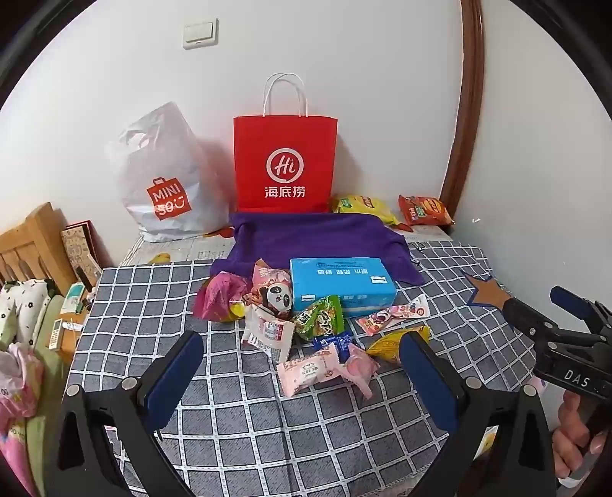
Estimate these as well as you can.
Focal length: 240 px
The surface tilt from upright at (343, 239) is 89 degrees.
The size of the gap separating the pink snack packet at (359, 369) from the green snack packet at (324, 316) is 2.6cm.
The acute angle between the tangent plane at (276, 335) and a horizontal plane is 67 degrees.
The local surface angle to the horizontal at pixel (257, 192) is 89 degrees.
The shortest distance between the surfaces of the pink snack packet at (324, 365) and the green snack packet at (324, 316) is 1.9cm.
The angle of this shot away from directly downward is 56 degrees.
